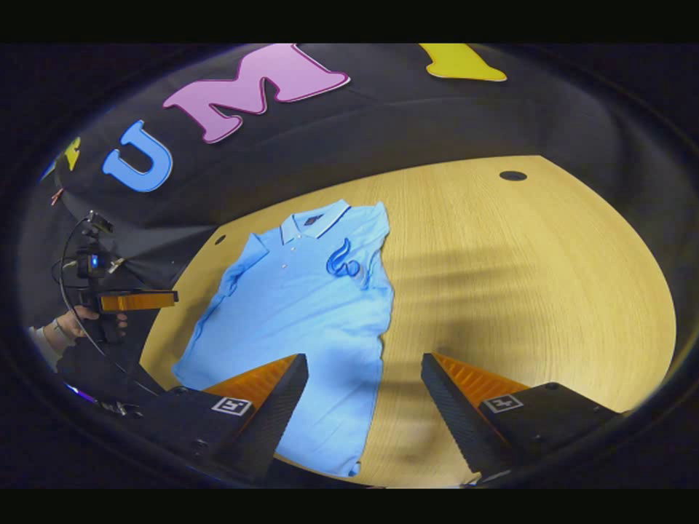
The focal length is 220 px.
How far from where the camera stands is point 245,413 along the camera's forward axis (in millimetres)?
58

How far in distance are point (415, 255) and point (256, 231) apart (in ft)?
1.49

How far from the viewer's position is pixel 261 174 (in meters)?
0.53

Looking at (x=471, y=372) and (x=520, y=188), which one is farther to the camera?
(x=520, y=188)

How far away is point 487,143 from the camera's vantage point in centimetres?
37.7

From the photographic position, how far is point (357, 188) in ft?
1.72

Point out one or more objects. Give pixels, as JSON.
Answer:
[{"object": "cable", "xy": [65, 284]}]

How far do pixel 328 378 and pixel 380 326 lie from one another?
93 millimetres

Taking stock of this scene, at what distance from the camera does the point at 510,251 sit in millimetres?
236

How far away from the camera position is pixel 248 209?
2.150 feet

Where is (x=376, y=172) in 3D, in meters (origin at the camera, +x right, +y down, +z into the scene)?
(0.068, -0.272, 0.534)

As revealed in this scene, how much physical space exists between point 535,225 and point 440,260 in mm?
185

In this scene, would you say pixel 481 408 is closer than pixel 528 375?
Yes

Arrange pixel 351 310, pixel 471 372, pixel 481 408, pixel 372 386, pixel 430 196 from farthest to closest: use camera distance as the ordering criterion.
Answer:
pixel 430 196, pixel 351 310, pixel 372 386, pixel 471 372, pixel 481 408

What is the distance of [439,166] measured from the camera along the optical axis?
0.47 meters

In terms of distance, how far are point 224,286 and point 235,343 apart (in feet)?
0.59

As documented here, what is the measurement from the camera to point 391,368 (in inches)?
7.88

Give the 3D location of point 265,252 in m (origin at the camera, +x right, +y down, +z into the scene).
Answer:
(-0.187, -0.028, 0.466)
